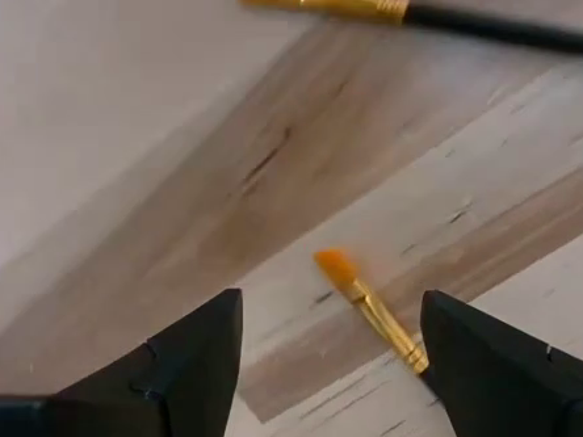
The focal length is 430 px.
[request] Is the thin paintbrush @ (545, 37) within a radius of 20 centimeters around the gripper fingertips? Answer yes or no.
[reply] Yes
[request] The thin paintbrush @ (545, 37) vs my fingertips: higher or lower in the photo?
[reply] Higher
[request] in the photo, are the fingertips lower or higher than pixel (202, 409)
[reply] Higher
